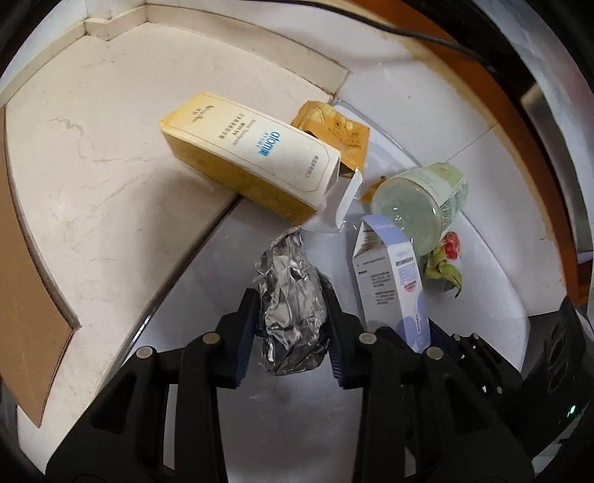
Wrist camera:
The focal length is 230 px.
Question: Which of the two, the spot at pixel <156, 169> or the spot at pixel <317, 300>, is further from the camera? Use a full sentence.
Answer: Between the spot at pixel <156, 169> and the spot at pixel <317, 300>, the more distant from the lens is the spot at pixel <156, 169>.

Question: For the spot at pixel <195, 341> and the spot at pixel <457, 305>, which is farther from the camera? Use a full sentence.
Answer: For the spot at pixel <195, 341> versus the spot at pixel <457, 305>, the deeper object is the spot at pixel <457, 305>.

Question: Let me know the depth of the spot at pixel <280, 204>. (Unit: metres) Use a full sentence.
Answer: The estimated depth of the spot at pixel <280, 204> from the camera is 0.147 m.

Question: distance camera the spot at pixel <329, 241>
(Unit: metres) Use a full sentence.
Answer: The spot at pixel <329, 241> appears at a camera distance of 0.176 m.

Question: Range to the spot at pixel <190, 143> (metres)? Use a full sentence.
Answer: Along the camera's viewing axis, the spot at pixel <190, 143> is 0.120 m out.

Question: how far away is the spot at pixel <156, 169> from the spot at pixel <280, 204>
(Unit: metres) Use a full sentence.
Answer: The distance from the spot at pixel <280, 204> to the spot at pixel <156, 169> is 0.103 m.

